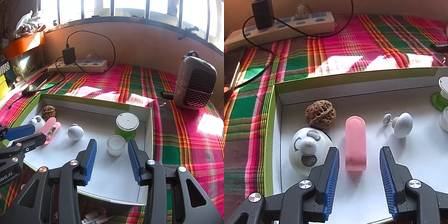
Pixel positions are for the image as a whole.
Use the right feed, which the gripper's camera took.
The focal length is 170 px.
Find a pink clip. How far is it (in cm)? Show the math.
Position in the image: (356, 147)
Edge pixels: (355, 115), (355, 170)
Span in pixels = 170 - 115 = 55 px
True span: about 4.9 cm
Depth = focal length * true span / span in pixels = 170 * 4.9 / 55 = 15.1 cm
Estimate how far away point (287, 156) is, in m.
0.149
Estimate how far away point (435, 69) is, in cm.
20.5
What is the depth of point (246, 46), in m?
0.283
